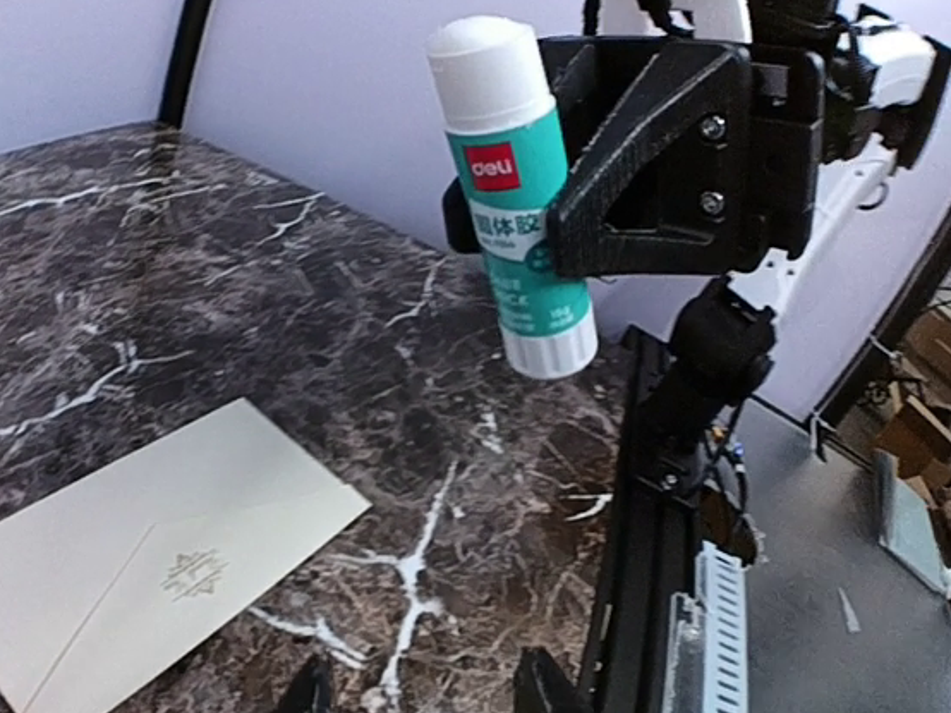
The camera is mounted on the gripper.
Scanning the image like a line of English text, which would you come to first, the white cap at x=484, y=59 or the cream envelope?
The cream envelope.
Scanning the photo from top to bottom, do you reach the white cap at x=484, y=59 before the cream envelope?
Yes.
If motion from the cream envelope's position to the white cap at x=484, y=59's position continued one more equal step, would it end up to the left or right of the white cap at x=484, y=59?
Right.
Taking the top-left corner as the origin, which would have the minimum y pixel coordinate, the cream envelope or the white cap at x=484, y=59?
The white cap.
